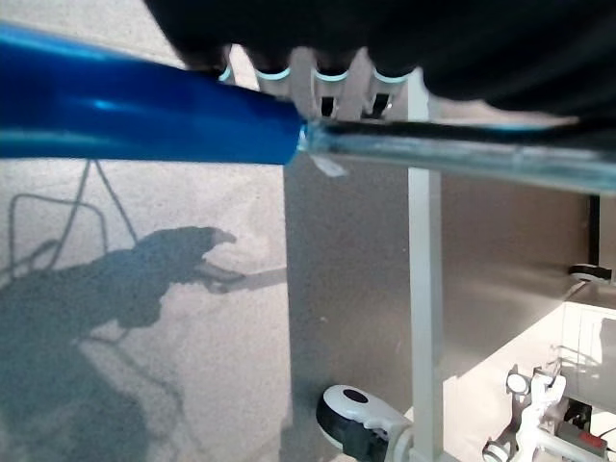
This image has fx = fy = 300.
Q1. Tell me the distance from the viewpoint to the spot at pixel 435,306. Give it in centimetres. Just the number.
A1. 36.8

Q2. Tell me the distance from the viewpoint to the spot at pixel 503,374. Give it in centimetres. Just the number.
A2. 92.1

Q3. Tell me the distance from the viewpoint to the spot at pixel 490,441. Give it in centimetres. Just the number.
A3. 86.5

